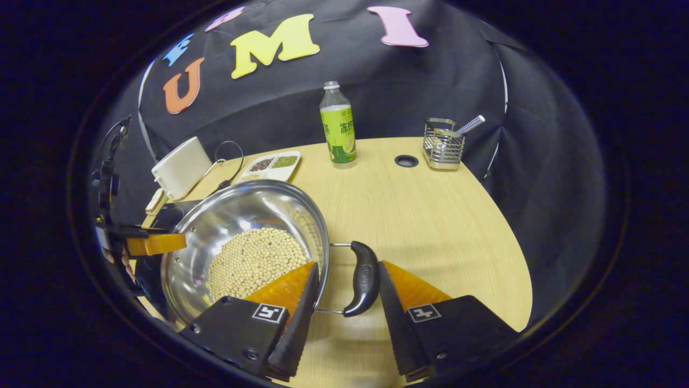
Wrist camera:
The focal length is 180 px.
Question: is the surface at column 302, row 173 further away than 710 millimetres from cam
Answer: No.

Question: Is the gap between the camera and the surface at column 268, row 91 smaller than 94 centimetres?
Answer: Yes.

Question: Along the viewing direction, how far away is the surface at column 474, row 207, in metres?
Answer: ~0.244 metres.

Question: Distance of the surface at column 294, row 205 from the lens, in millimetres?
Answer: ~215 millimetres.

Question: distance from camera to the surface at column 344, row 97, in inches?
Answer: ~11.5 inches.

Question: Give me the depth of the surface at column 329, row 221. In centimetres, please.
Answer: ~27.2 centimetres.

